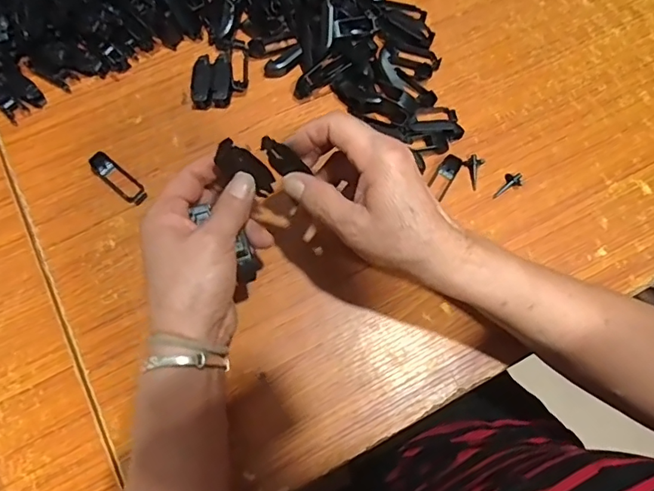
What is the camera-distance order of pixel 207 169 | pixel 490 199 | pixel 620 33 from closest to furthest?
pixel 207 169, pixel 490 199, pixel 620 33

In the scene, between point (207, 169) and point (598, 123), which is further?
point (598, 123)

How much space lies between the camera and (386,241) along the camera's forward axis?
29.1 cm

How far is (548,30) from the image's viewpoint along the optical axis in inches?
18.73

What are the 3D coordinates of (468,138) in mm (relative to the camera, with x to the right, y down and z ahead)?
(131, -99, 441)

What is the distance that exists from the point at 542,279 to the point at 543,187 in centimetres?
15.0

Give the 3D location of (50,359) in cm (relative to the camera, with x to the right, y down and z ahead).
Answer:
(-21.8, 9.0, 37.7)

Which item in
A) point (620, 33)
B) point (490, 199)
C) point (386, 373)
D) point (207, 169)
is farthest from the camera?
point (620, 33)

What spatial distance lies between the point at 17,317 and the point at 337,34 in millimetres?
364

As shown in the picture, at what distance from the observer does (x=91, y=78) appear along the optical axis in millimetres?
447

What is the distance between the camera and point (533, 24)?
47.7 centimetres

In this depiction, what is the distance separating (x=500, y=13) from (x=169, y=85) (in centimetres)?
33.3

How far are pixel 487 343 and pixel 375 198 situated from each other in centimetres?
17.5

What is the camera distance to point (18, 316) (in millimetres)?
385

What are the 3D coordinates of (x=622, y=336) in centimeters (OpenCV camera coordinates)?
(18.5, 5.7, 30.0)

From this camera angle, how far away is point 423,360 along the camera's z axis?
38.1 cm

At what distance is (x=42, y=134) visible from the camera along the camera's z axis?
0.429 meters

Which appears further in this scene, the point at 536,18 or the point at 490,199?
the point at 536,18

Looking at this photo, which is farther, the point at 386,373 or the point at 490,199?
the point at 490,199

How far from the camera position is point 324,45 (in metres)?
0.437

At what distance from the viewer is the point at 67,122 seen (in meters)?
0.434

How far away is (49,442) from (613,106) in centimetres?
55.6

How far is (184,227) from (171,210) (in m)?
0.016
